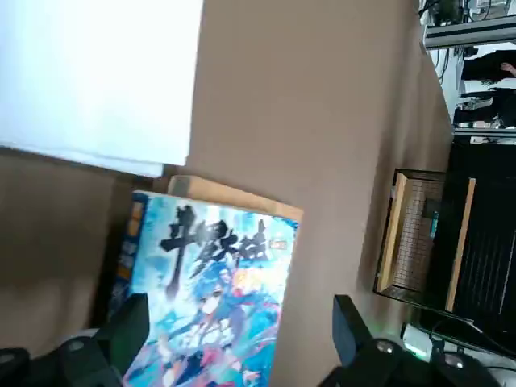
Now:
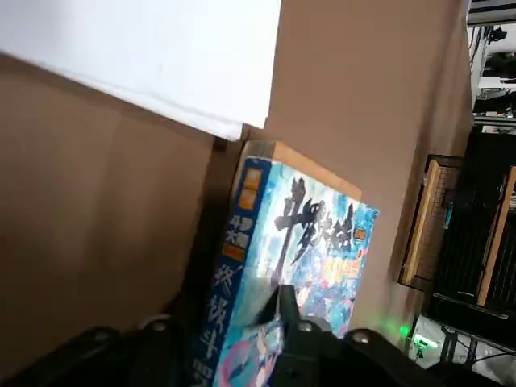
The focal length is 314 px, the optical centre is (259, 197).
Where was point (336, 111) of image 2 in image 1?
[270, 141]
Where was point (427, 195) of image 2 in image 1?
[397, 207]
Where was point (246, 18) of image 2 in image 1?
[160, 81]
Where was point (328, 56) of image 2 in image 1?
[255, 96]
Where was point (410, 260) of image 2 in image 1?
[383, 269]
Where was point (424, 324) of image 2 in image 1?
[412, 333]
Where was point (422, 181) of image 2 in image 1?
[391, 194]
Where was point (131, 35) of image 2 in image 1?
[53, 109]
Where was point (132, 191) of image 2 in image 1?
[62, 223]
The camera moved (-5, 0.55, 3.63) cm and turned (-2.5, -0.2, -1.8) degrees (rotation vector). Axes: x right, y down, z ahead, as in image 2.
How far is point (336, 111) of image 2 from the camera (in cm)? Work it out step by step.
Match in image 1: (270, 141)
Lens distortion: small
Without the rotation = (270, 141) rotated by (2.5, 0.2, 1.8) degrees = (273, 127)
Disparity in x = 273 - 336 = -63 px
Pixels from centre = 273 - 259 = 14 px
Depth = (focal length * move right - pixels from centre * move ahead) / disparity = (314 * (-5) - 14 * 3.63) / (-63) = (-1570 - 50.82) / (-63) = -1620.82 / (-63) = 25.7 cm
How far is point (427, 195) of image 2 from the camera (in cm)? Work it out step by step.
Match in image 1: (397, 207)
Lens distortion: small
Without the rotation = (397, 207) rotated by (2.5, 0.2, 1.8) degrees = (398, 198)
Disparity in x = 398 - 427 = -29 px
Pixels from centre = 398 - 259 = 139 px
Depth = (focal length * move right - pixels from centre * move ahead) / disparity = (314 * (-5) - 139 * 3.63) / (-29) = (-1570 - 504.57) / (-29) = -2074.57 / (-29) = 71.5 cm
